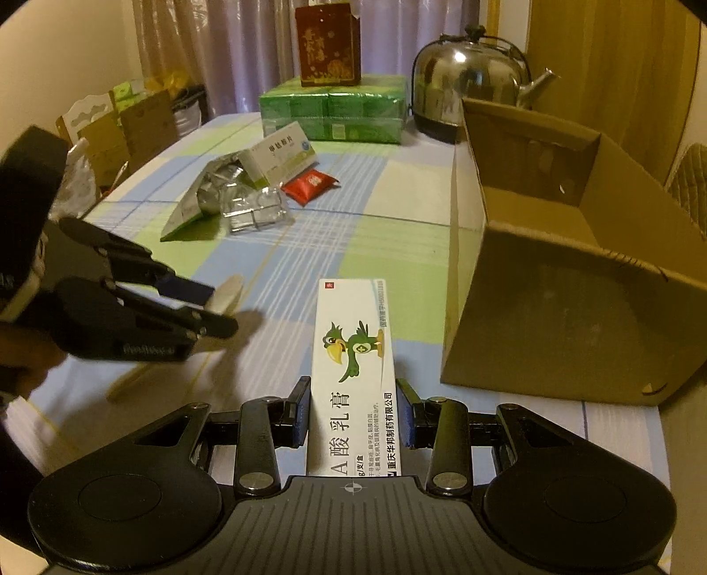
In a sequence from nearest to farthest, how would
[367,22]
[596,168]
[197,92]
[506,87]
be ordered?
1. [596,168]
2. [506,87]
3. [367,22]
4. [197,92]

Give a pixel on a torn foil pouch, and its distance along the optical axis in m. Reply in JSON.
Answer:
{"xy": [195, 204], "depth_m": 0.318}

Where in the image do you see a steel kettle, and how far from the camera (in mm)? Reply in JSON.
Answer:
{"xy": [469, 84], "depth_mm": 444}

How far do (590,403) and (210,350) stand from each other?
29.0cm

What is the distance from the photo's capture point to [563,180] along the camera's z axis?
357 mm

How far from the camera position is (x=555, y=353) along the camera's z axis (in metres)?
0.165

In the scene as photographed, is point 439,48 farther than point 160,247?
Yes

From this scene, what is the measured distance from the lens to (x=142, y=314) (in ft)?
0.501

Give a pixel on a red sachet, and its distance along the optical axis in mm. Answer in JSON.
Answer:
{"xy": [312, 186], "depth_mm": 380}

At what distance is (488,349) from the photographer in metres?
0.178

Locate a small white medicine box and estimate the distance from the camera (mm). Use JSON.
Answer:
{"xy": [283, 155], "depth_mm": 395}

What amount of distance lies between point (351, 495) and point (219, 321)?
0.595 feet

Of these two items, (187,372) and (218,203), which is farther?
(218,203)

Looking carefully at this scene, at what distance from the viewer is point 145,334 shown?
5.86 inches

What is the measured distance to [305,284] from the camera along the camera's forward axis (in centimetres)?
28.4

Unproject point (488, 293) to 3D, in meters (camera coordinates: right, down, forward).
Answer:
(0.066, -0.007, 0.149)

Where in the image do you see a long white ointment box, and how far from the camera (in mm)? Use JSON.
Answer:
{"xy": [354, 376], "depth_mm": 137}

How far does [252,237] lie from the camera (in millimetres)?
336

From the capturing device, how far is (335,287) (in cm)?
16.8

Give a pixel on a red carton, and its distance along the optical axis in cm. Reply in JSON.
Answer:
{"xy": [327, 44], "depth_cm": 42.7}

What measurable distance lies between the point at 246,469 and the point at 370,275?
0.240 meters

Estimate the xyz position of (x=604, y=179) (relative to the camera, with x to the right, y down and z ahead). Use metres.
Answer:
(0.315, -0.159, 0.300)

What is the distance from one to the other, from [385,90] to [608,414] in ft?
1.778
